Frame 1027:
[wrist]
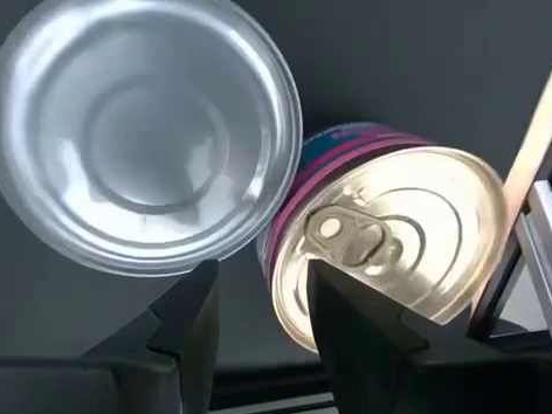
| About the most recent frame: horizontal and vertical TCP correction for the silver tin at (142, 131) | Left by 1.3 inches / up by 1.6 inches. |
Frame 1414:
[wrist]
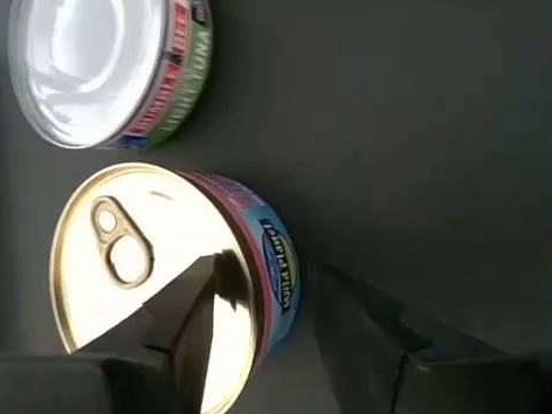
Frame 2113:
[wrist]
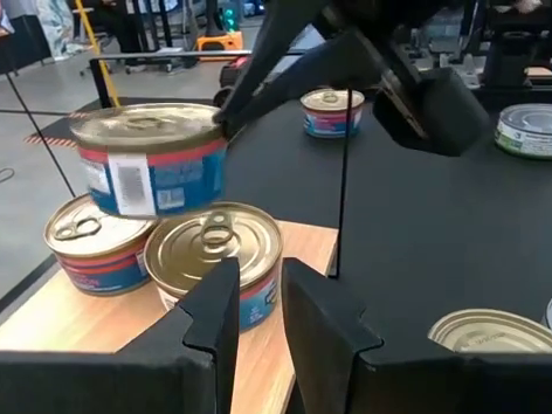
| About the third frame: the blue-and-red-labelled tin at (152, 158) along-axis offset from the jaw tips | 3.3 inches. |
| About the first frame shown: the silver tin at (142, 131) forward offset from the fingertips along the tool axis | 0.2 inches. |
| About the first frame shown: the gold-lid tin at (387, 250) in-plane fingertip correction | Right by 1.7 inches / up by 0.1 inches. |
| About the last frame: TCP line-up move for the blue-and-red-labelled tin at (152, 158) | Left by 1.8 inches / up by 0.7 inches. |
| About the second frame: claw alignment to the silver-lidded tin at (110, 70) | Left by 2.0 inches / up by 2.3 inches. |
